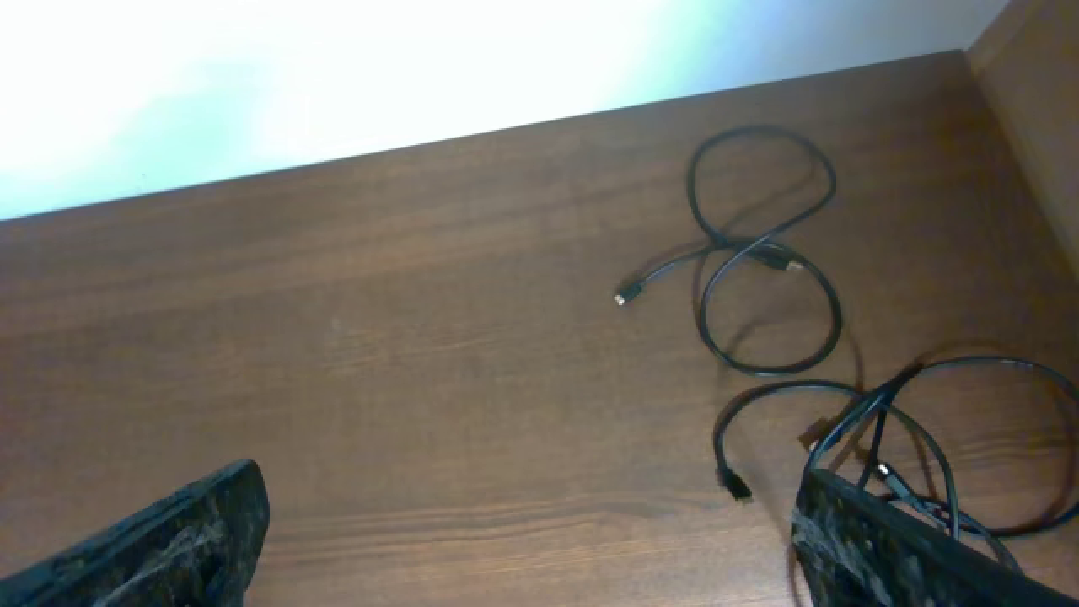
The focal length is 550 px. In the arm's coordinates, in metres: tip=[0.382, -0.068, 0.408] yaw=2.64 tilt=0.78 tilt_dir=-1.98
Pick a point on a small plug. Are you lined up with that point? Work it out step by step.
Small plug: pixel (732, 481)
Where the gripper would land, going straight down: (576, 501)
Offset right in the image ≈ 0.136 m
Offset up in the image ≈ 0.018 m
Image right, in the arm's axes = (cos(yaw), sin(yaw)) = (cos(2.64), sin(2.64)) = (-0.877, 0.481)
Image up, in the arm's axes = (-sin(yaw), cos(yaw)) = (-0.481, -0.877)
Move = offset right · image right + offset up · image up = 0.136 · (-0.877, 0.481) + 0.018 · (-0.481, -0.877) = (-0.128, 0.050) m
New position = tip + move = (0.382, -0.068) + (-0.128, 0.050) = (0.254, -0.018) m
Length of the move = √((-0.128)² + 0.050²) = 0.137 m
Lined up (within 0.02 m)? 0.137 ≥ 0.02, so no
